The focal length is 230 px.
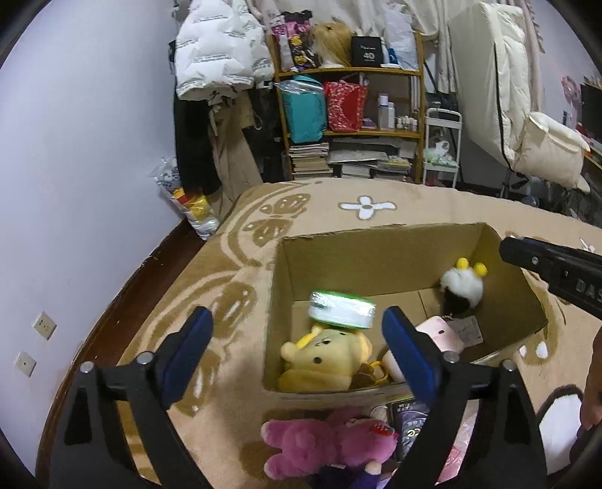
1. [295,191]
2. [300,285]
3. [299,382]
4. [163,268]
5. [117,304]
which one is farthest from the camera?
[163,268]

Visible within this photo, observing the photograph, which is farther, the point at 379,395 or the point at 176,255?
the point at 176,255

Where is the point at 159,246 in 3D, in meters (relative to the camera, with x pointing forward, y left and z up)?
(1.070, 0.730, -0.005)

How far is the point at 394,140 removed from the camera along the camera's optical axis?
104.4cm

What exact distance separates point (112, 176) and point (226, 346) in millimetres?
957

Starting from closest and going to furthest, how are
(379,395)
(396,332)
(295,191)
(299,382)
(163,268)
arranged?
(396,332) < (379,395) < (299,382) < (295,191) < (163,268)

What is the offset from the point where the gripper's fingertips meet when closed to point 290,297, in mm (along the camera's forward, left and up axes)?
(133, 9, -25)

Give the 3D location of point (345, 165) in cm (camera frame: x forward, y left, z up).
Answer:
(112.4, -24.5, 41.1)

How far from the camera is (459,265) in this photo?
234 millimetres

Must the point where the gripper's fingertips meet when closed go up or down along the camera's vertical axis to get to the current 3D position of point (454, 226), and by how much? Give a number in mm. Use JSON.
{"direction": "up", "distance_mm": 56}

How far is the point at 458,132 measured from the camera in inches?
32.60

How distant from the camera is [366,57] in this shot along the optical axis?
0.756m

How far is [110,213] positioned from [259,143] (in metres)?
0.811

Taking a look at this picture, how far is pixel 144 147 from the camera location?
860 millimetres

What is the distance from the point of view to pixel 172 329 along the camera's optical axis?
28.1cm

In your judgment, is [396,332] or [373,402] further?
[373,402]

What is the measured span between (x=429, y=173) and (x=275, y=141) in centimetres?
81.8

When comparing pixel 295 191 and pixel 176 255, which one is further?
pixel 176 255

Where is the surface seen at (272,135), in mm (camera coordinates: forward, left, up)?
(1126, 136, 583)

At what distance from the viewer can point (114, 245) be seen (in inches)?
31.63

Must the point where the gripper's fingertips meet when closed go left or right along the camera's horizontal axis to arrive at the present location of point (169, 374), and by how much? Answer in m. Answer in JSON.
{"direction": "left", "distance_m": 0.043}

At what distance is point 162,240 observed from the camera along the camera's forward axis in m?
1.098

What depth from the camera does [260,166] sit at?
44.29 inches

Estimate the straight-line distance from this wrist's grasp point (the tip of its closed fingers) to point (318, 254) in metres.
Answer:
0.109

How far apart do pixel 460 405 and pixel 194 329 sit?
100 millimetres

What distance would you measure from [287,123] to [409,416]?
44.81 inches

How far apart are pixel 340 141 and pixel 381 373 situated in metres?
1.112
